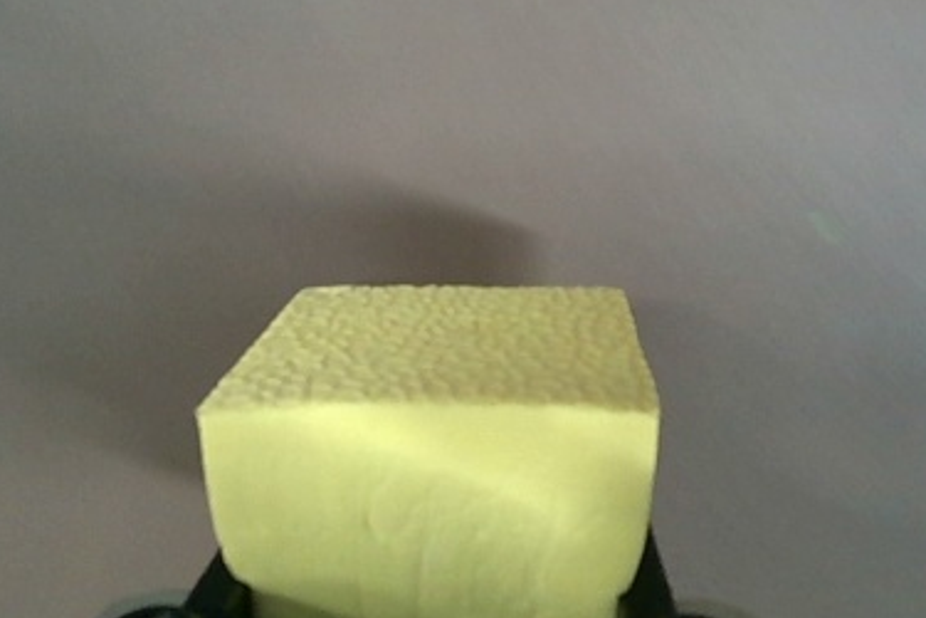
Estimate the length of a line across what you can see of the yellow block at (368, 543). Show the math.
Actual size ≈ 5.6 cm
Edge pixels: (221, 543), (640, 543)
Size in the image = 640 - 221 = 419 px
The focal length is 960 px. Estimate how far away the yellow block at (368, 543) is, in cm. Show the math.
Depth = focal length × actual size / size in the image = 960 × 5.6 / 419 = 12.8 cm
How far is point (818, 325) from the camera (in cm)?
21.2
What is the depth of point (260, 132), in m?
0.199
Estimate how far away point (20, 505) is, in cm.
21.6
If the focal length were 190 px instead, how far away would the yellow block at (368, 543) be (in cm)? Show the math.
Depth = focal length × actual size / size in the image = 190 × 5.6 / 419 = 2.5 cm
